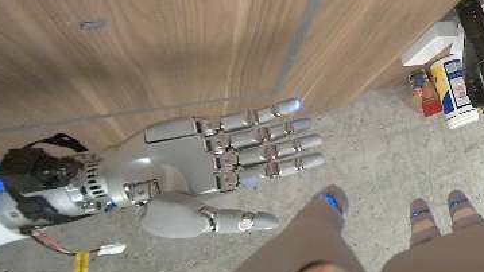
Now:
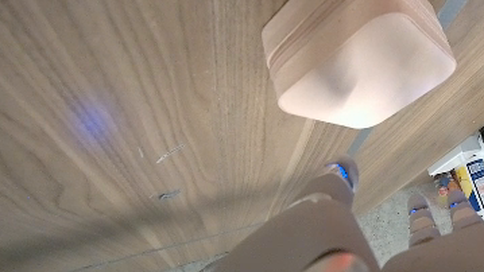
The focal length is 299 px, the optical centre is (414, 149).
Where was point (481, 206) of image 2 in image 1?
[456, 107]
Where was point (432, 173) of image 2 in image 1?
[405, 62]
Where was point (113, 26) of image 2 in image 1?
out of view
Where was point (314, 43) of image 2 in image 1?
out of view
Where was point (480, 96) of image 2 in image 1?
out of view
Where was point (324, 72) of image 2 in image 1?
out of view
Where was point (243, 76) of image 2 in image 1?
out of view
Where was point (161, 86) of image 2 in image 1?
out of view
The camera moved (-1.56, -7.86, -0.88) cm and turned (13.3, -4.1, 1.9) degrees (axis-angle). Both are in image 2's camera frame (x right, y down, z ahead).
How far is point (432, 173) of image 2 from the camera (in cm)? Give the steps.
Same point in image 1: (405, 62)
Lens distortion: small, but non-square pixels can throw off triangulation
Depth by eye ≈ 76.7 cm
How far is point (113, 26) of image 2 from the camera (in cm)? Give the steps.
Same point in image 1: out of view, so can't triangulate
Depth by eye ≈ 15.5 cm
